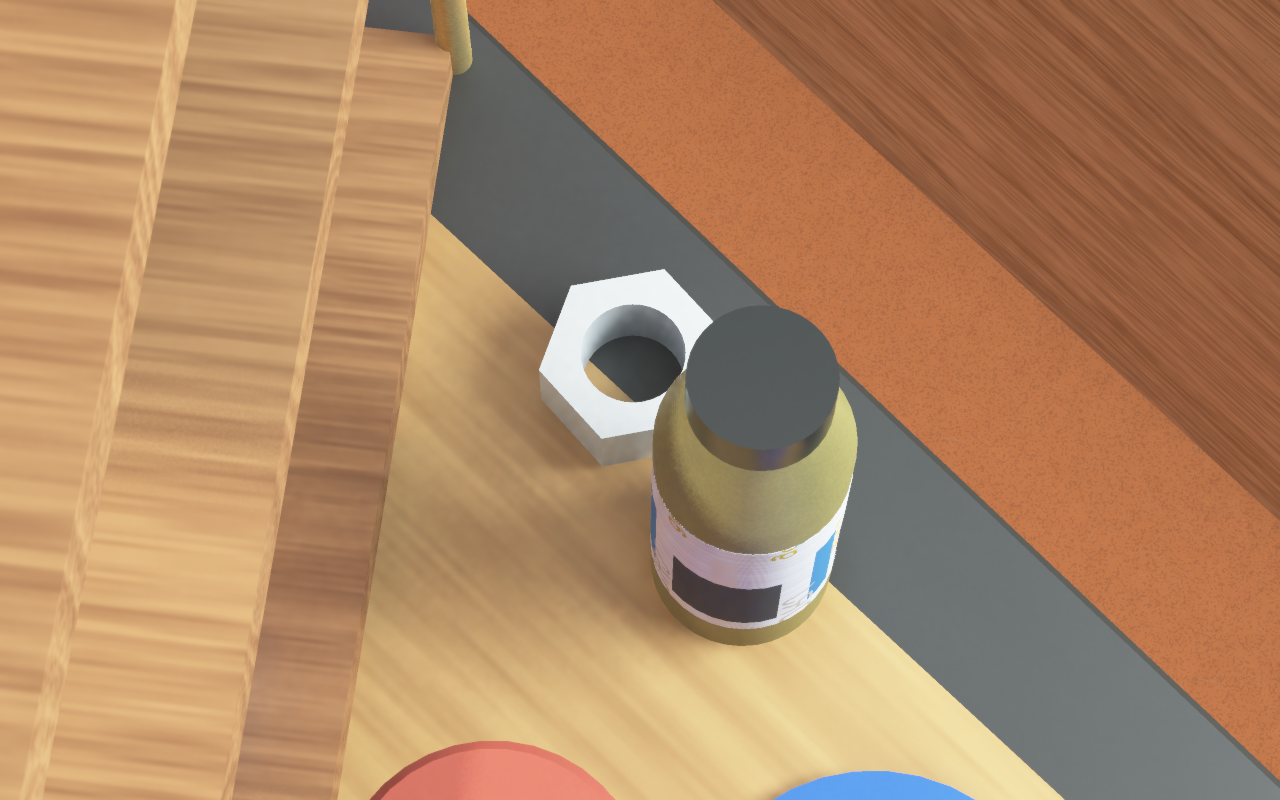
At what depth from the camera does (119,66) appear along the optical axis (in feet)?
1.304

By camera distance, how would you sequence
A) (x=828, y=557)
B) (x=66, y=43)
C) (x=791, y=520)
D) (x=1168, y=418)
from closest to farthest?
(x=66, y=43), (x=791, y=520), (x=828, y=557), (x=1168, y=418)

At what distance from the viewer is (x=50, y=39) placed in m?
0.399

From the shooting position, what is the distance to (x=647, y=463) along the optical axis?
0.702m

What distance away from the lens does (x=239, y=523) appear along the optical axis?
0.530m

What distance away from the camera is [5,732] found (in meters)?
0.367

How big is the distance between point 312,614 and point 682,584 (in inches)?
3.39

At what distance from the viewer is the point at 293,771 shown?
0.664 m

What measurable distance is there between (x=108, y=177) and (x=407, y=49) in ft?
1.109

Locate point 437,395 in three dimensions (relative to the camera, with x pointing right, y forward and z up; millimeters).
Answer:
(-48, 708, 1)

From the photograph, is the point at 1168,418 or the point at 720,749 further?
the point at 1168,418

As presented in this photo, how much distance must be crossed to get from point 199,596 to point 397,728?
0.531ft

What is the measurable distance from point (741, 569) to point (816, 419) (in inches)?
2.48

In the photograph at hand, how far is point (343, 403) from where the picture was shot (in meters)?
0.694

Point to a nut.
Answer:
(598, 325)

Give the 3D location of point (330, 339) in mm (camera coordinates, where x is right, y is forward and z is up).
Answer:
(-73, 699, 14)

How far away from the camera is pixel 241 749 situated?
666 mm

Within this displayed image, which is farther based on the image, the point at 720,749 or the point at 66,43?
the point at 720,749
